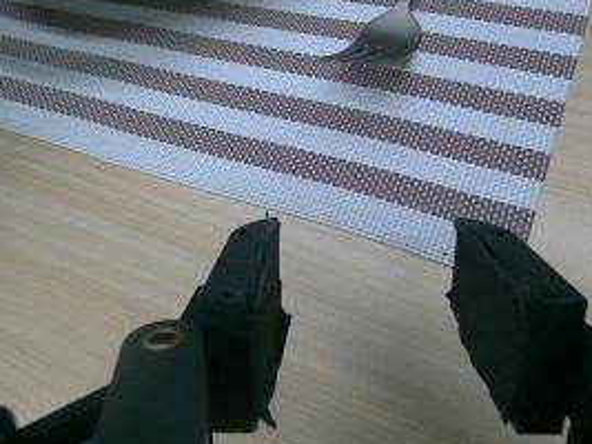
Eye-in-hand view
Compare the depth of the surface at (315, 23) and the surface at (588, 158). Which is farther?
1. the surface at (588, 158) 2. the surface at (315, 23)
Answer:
2
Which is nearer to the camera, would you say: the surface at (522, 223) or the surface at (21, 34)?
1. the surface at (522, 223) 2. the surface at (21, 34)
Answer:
1
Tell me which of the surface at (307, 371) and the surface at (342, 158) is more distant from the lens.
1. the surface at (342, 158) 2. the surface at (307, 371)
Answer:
1
